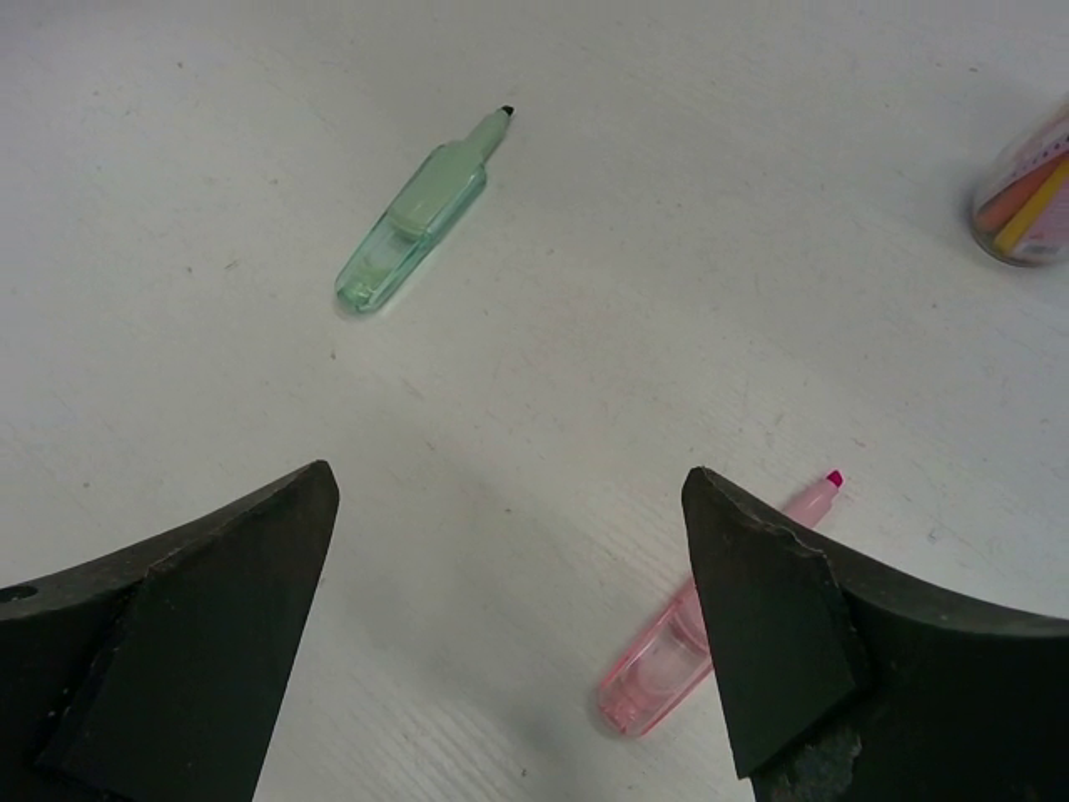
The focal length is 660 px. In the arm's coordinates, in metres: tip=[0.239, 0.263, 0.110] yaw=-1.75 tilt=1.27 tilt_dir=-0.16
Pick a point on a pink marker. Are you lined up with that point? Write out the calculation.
Pink marker: pixel (660, 670)
Spot straight below the gripper: (535, 554)
Gap right in the picture ≈ 0.042 m
Gap up in the picture ≈ -0.039 m
Picture right, in the arm's axes = (cos(yaw), sin(yaw)) = (cos(-1.75), sin(-1.75)) = (-0.178, -0.984)
Picture up, in the arm's axes = (-sin(yaw), cos(yaw)) = (0.984, -0.178)
Move = gap right × picture right + gap up × picture up = 0.042 × (-0.178, -0.984) + (-0.039) × (0.984, -0.178) = (-0.046, -0.034) m
Target = tip + move = (0.239, 0.263) + (-0.046, -0.034) = (0.193, 0.229) m
Length of the move = √((-0.046)² + (-0.034)²) = 0.057 m
Lined up (within 0.02 m)? 0.057 ≥ 0.02, so no
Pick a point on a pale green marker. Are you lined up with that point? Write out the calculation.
Pale green marker: pixel (413, 234)
Spot straight below the gripper: (535, 554)
Gap right in the picture ≈ -0.051 m
Gap up in the picture ≈ 0.128 m
Picture right, in the arm's axes = (cos(yaw), sin(yaw)) = (cos(-1.75), sin(-1.75)) = (-0.178, -0.984)
Picture up, in the arm's axes = (-sin(yaw), cos(yaw)) = (0.984, -0.178)
Move = gap right × picture right + gap up × picture up = -0.051 × (-0.178, -0.984) + 0.128 × (0.984, -0.178) = (0.135, 0.027) m
Target = tip + move = (0.239, 0.263) + (0.135, 0.027) = (0.374, 0.290) m
Length of the move = √(0.135² + 0.027²) = 0.138 m
Lined up (within 0.02 m)? 0.138 ≥ 0.02, so no
